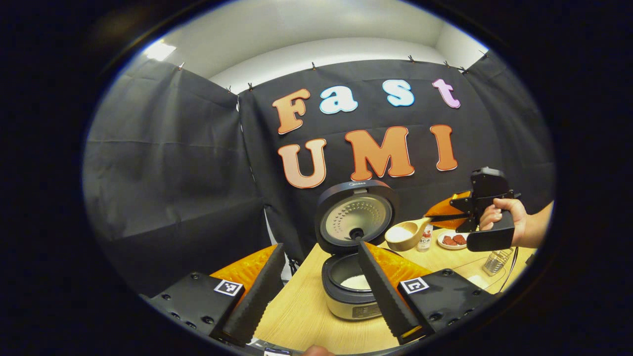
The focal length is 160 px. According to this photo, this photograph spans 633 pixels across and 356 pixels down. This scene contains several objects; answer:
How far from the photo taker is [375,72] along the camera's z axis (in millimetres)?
718

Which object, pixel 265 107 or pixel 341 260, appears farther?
pixel 265 107

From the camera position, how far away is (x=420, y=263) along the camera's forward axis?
44.3cm

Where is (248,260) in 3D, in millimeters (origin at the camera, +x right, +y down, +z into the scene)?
(-55, 72, 104)

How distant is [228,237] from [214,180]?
0.363 metres

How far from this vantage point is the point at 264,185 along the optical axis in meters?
1.056

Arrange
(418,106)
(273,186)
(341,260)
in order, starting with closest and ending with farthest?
(341,260) → (418,106) → (273,186)

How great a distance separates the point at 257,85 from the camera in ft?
3.215

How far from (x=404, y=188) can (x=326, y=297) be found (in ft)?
2.244

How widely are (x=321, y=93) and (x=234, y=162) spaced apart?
29.56 inches

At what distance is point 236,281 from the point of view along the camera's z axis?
7.2cm

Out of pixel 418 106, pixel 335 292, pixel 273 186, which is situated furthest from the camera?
pixel 273 186

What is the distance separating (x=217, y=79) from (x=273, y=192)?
142.4 centimetres

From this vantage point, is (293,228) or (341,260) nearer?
(341,260)

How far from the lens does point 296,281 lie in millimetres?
482

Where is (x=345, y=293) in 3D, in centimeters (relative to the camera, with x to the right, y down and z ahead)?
(6.1, 26.7, 24.7)

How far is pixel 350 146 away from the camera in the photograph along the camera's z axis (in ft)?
2.689

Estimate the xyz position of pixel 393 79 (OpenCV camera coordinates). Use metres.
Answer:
(0.473, -0.707, 0.685)

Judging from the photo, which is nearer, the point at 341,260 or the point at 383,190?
the point at 383,190

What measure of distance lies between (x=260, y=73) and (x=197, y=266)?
156.9 centimetres

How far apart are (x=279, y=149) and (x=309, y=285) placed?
86.6cm

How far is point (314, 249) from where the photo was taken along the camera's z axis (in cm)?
76.4

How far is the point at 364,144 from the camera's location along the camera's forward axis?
78.9cm
